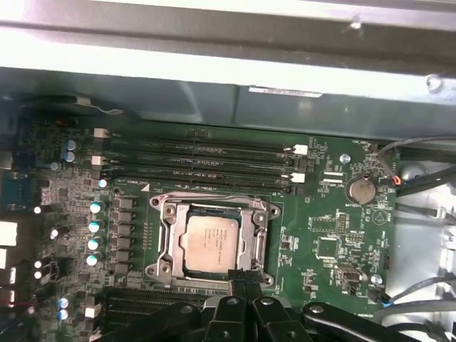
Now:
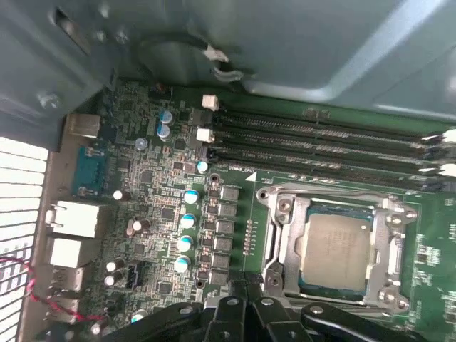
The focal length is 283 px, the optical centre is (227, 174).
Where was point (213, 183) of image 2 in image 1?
[115, 194]
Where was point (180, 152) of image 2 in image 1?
[88, 171]
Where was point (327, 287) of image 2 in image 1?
[205, 271]
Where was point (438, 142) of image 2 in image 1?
[292, 153]
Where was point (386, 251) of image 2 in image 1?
[252, 242]
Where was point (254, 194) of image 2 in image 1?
[148, 202]
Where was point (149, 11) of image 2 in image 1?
[15, 86]
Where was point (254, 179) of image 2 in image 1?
[147, 190]
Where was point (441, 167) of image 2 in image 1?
[291, 175]
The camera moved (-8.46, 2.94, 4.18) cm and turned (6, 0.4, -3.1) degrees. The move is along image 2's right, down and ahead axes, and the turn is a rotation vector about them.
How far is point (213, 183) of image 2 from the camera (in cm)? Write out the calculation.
In image 1: (115, 194)
Lens distortion: small
Without the rotation = (115, 194) rotated by (-6, -0.4, 3.1) degrees = (110, 218)
Shift in x = 110 − 213 = -103 px
Pixels from centre = 110 − 227 = -117 px
Depth = (focal length × move right − pixels from centre × move ahead) ÷ shift = (283 × (-8.46) − (-117) × 4.18) ÷ (-103) = (-2394.18 − (-489.06)) ÷ (-103) = -1905.12 ÷ (-103) = 18.5 cm
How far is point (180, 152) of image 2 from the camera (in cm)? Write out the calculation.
In image 1: (88, 171)
Lens distortion: small
Without the rotation = (88, 171) rotated by (-6, -0.4, 3.1) degrees = (85, 193)
Shift in x = 85 − 180 = -95 px
Pixels from centre = 85 − 227 = -142 px
Depth = (focal length × move right − pixels from centre × move ahead) ÷ shift = (283 × (-8.46) − (-142) × 4.18) ÷ (-95) = (-2394.18 − (-593.56)) ÷ (-95) = -1800.62 ÷ (-95) = 19.0 cm
